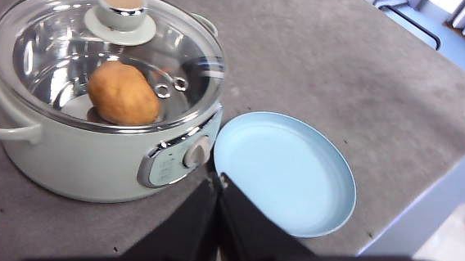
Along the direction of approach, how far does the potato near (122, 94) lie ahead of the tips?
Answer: 26.2 centimeters
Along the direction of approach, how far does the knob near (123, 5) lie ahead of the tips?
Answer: 25.1 centimeters
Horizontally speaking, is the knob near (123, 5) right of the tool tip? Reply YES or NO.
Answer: NO
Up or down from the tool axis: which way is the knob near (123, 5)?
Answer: up
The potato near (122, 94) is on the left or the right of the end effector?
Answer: left
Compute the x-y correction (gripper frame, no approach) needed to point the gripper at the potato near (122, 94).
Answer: left: 10.1 centimeters / down: 5.1 centimeters
